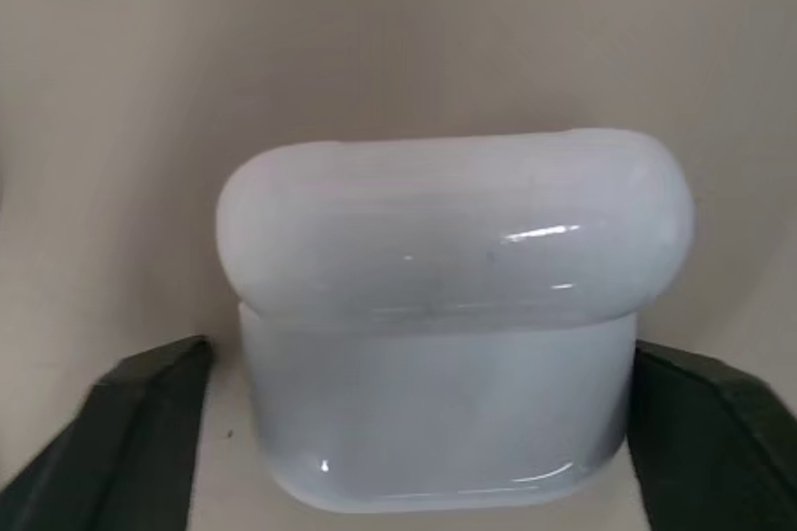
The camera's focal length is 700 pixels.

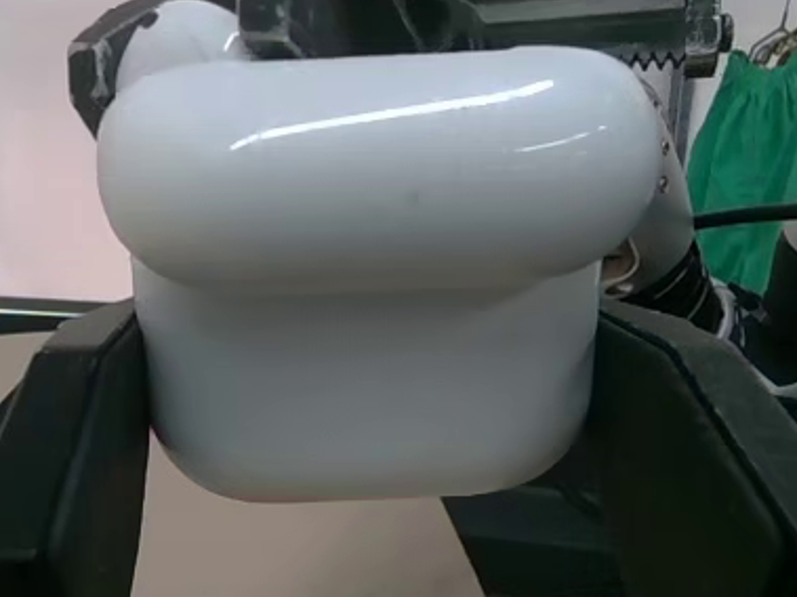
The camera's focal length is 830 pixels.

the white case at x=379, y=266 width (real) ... 49mm
